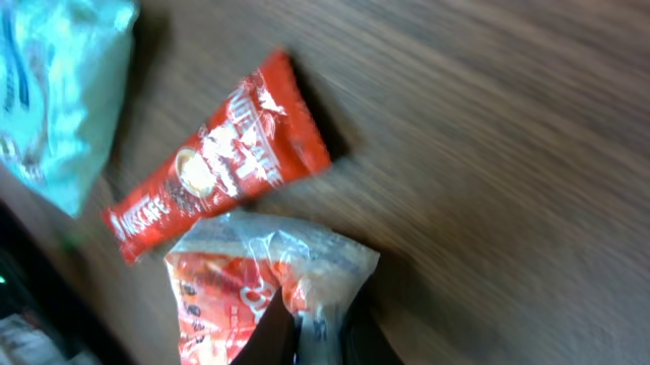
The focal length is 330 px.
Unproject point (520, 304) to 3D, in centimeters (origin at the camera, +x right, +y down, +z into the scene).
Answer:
(4.8, 3.0, 7.8)

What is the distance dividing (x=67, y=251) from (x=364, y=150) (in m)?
0.305

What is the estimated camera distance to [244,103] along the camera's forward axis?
0.095 metres

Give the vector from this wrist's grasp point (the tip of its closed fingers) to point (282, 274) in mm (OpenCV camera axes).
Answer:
(-11, -9, -3)

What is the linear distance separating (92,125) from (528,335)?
16.6 cm

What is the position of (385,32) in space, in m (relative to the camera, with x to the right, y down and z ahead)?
(0.014, -0.033, 0.074)

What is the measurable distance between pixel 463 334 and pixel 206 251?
0.262ft

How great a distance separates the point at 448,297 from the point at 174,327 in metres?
0.183

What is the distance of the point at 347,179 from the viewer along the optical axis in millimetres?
93

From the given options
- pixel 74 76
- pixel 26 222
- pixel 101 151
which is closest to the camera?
pixel 74 76

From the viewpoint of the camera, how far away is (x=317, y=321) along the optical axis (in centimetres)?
7.4

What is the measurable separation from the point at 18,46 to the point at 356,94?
0.404 ft

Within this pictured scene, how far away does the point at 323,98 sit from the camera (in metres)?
0.088

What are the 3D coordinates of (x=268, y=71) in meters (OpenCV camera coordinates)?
(-0.014, -0.030, 0.089)

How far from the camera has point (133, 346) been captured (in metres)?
0.270

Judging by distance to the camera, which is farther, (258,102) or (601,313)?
(258,102)

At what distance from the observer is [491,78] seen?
6.6 cm

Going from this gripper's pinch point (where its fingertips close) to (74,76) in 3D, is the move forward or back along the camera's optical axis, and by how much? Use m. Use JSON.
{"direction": "forward", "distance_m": 0.020}

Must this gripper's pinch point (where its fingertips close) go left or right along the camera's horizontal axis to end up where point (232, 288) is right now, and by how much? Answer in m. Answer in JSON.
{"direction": "left", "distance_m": 0.029}

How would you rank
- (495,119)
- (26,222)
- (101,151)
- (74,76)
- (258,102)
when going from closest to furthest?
1. (495,119)
2. (258,102)
3. (74,76)
4. (101,151)
5. (26,222)

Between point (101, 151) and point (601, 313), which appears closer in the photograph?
point (601, 313)

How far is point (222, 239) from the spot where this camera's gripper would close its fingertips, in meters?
0.037

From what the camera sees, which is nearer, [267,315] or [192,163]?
[267,315]

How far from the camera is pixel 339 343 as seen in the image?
0.247 feet

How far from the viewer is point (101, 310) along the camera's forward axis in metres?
0.286

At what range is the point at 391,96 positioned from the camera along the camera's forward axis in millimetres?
78
